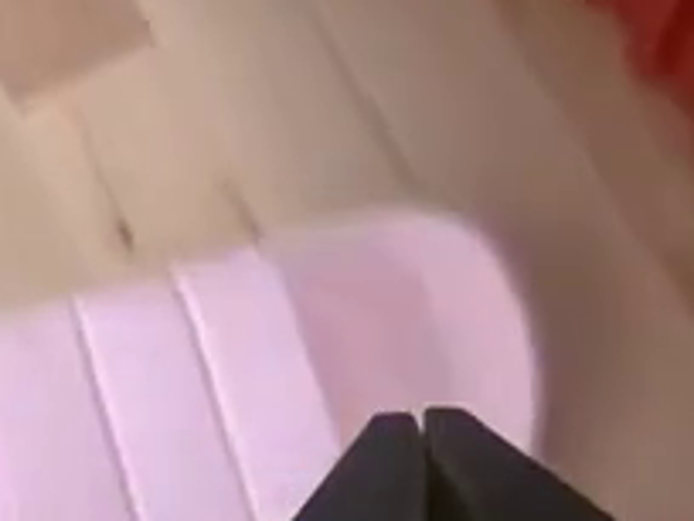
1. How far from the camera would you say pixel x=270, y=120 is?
31.6 cm
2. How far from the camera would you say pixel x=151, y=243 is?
30.7 cm
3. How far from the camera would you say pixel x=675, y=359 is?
29.1 cm
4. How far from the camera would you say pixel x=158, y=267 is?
30.4 cm
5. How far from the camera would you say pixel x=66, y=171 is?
31.5 cm
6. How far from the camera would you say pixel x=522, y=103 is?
31.2 cm
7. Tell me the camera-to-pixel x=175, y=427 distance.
26.7 cm
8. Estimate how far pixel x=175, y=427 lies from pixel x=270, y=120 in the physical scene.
9.6 cm
